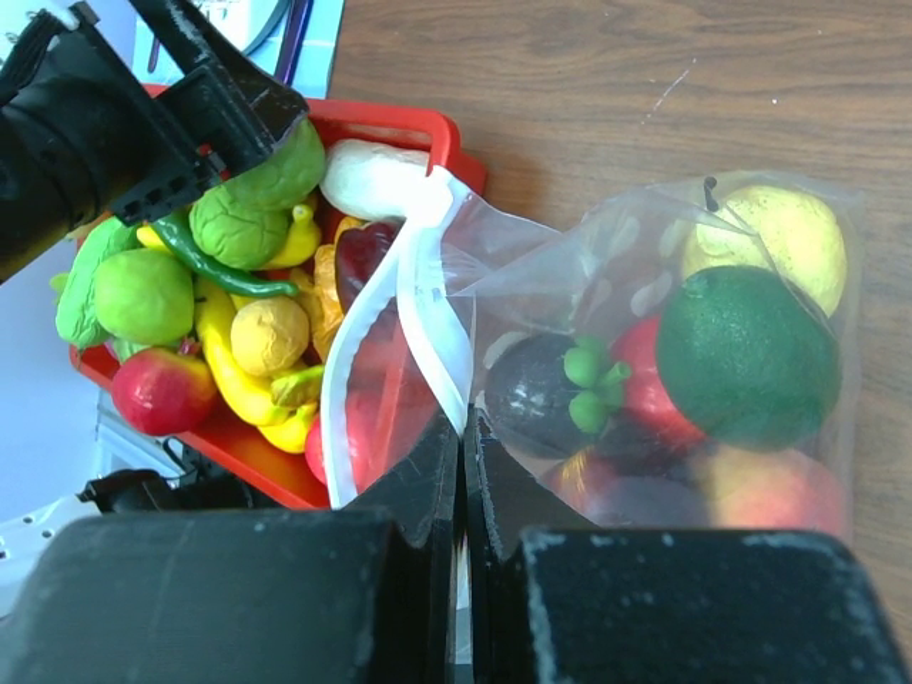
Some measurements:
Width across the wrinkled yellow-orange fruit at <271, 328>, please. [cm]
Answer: 6.1 cm
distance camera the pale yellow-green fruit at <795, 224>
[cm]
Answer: 24.6 cm
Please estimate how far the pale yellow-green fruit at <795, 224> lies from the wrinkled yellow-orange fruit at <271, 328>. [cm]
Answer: 34.8 cm
